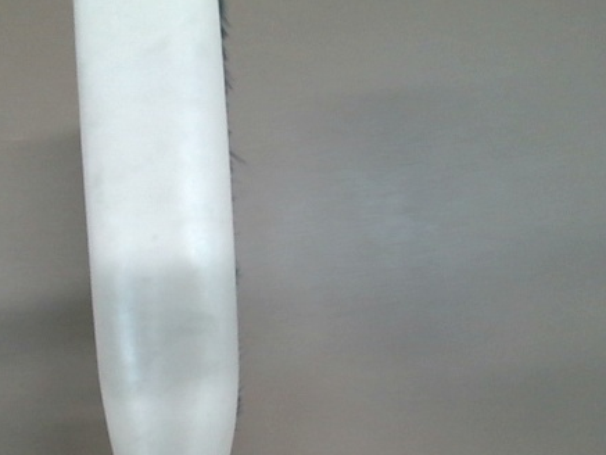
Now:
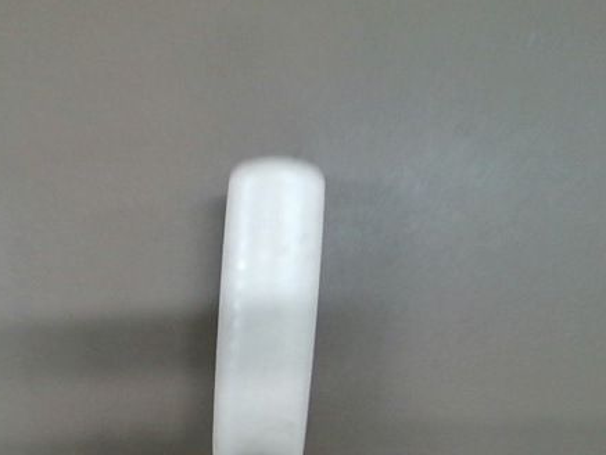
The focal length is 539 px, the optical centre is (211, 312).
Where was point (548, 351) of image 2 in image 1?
out of view
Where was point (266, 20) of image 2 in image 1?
[490, 221]
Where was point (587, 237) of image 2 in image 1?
out of view
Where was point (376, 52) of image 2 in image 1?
[578, 249]
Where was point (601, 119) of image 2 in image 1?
out of view
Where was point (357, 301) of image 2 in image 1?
[561, 447]
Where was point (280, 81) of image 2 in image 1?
[501, 271]
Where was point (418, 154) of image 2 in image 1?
out of view
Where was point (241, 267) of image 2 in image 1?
moved
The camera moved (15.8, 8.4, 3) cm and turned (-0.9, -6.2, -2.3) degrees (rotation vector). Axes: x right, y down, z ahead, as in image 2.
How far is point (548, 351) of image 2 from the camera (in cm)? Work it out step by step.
Same point in image 1: out of view, so can't triangulate
Depth ≈ 23.9 cm
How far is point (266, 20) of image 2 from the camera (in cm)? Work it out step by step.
Same point in image 1: (490, 221)
Lens distortion: small
Corrected for the turn = (490, 221) rotated by (0.9, 6.2, 2.3) degrees = (574, 219)
Disparity in x = 574 − 266 = 308 px
Pixels from centre = 574 − 211 = 363 px
Depth = (focal length × move right − pixels from centre × move ahead) ÷ disparity = (539 × 15.8 − 363 × 3) ÷ 308 = (8516.2 − 1089) ÷ 308 = 7427.2 ÷ 308 = 24.1 cm
